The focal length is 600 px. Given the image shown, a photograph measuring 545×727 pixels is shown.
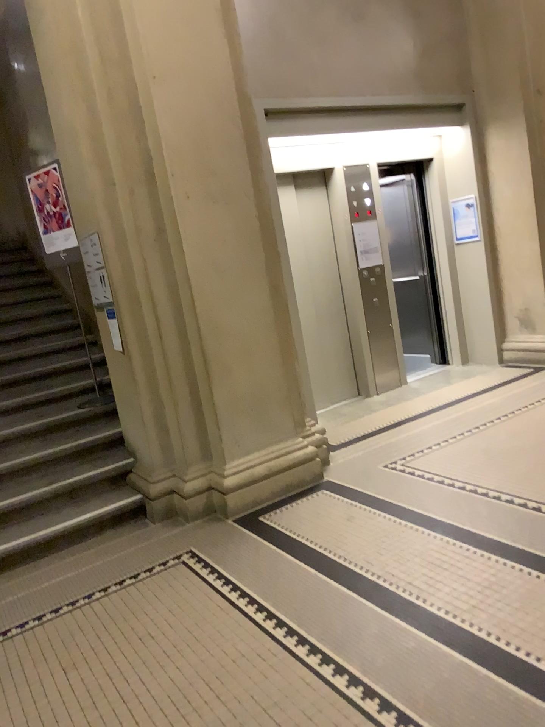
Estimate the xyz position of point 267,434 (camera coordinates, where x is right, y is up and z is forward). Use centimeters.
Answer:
(-3, -51, 387)

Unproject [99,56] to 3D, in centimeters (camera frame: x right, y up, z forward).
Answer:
(-96, 168, 338)

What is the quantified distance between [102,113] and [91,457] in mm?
2264

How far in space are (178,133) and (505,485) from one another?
2696mm

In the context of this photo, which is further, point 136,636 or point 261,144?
point 261,144

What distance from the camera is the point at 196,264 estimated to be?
3.54 metres

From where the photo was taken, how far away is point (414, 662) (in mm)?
2064

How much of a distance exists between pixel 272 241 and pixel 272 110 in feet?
4.87

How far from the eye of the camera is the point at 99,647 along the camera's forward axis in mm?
2484

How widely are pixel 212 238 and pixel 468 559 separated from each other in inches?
87.3

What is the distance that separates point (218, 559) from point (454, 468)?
155 cm

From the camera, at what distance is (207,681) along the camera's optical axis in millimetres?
2162

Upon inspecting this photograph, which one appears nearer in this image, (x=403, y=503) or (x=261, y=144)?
(x=403, y=503)

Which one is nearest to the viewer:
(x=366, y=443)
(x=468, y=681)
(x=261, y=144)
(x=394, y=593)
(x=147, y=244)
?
(x=468, y=681)

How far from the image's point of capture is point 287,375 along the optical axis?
3963 mm

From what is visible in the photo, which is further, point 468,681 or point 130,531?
point 130,531

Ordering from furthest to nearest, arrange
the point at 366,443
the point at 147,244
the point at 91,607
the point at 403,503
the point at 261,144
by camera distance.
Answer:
the point at 366,443
the point at 261,144
the point at 147,244
the point at 403,503
the point at 91,607

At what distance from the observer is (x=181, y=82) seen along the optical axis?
11.3 ft

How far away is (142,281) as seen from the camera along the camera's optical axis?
363 cm

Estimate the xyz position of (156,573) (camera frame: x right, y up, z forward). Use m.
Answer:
(-0.58, -1.10, 3.03)

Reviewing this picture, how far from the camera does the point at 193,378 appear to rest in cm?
371

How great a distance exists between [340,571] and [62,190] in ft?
10.2

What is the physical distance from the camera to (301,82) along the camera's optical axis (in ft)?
16.1
